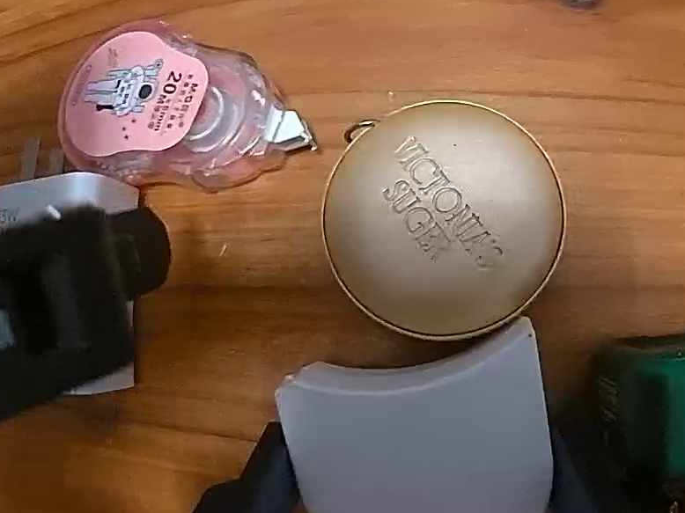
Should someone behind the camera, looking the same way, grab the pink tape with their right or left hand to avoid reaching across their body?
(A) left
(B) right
A

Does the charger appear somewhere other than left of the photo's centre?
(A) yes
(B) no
B

